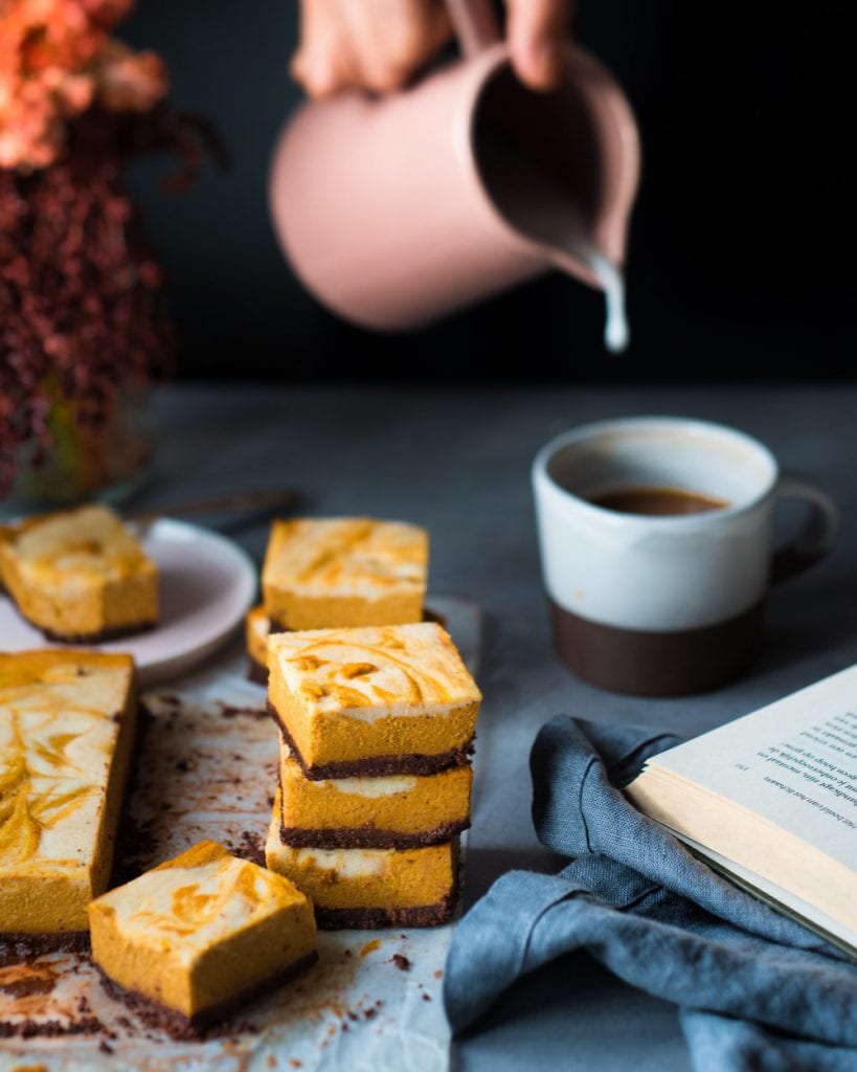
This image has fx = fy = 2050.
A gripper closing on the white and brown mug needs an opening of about 90 mm.
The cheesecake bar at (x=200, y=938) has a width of 47 mm.
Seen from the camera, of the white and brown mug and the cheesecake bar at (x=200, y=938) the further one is the white and brown mug.
